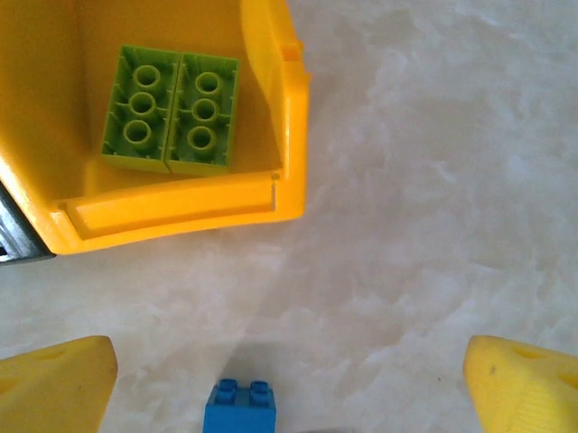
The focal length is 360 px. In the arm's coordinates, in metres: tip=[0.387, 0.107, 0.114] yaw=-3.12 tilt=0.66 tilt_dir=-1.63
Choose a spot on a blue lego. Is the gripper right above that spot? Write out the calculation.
Blue lego: at (236, 409)
Going straight down, the gripper lands at: (277, 323)
Error right in the picture ≈ -0.020 m
Error up in the picture ≈ -0.035 m
Picture right, in the arm's axes = (cos(yaw), sin(yaw)) = (cos(-3.12), sin(-3.12)) = (-1.000, -0.022)
Picture up, in the arm's axes = (-sin(yaw), cos(yaw)) = (0.022, -1.000)
Move = error right × picture right + error up × picture up = -0.020 × (-1.000, -0.022) + (-0.035) × (0.022, -1.000) = (0.019, 0.035) m
New position = tip + move = (0.387, 0.107) + (0.019, 0.035) = (0.406, 0.142) m
Length of the move = √(0.019² + 0.035²) = 0.040 m
Lined up (within 0.02 m)? 0.040 ≥ 0.02, so no
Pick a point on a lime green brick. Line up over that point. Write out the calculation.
Lime green brick: at (143, 89)
Going straight down, the gripper lands at: (277, 323)
Error right in the picture ≈ -0.072 m
Error up in the picture ≈ 0.123 m
Picture right, in the arm's axes = (cos(yaw), sin(yaw)) = (cos(-3.12), sin(-3.12)) = (-1.000, -0.022)
Picture up, in the arm's axes = (-sin(yaw), cos(yaw)) = (0.022, -1.000)
Move = error right × picture right + error up × picture up = -0.072 × (-1.000, -0.022) + 0.123 × (0.022, -1.000) = (0.075, -0.121) m
New position = tip + move = (0.387, 0.107) + (0.075, -0.121) = (0.462, -0.014) m
Length of the move = √(0.075² + (-0.121)²) = 0.142 m
Lined up before moving (within 0.02 m)? 0.142 ≥ 0.02, so no
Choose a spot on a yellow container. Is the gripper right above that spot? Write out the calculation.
Yellow container: at (83, 203)
Going straight down, the gripper lands at: (277, 323)
Error right in the picture ≈ -0.086 m
Error up in the picture ≈ 0.055 m
Picture right, in the arm's axes = (cos(yaw), sin(yaw)) = (cos(-3.12), sin(-3.12)) = (-1.000, -0.022)
Picture up, in the arm's axes = (-sin(yaw), cos(yaw)) = (0.022, -1.000)
Move = error right × picture right + error up × picture up = -0.086 × (-1.000, -0.022) + 0.055 × (0.022, -1.000) = (0.087, -0.053) m
New position = tip + move = (0.387, 0.107) + (0.087, -0.053) = (0.474, 0.054) m
Length of the move = √(0.087² + (-0.053)²) = 0.102 m
Lined up (within 0.02 m)? 0.102 ≥ 0.02, so no
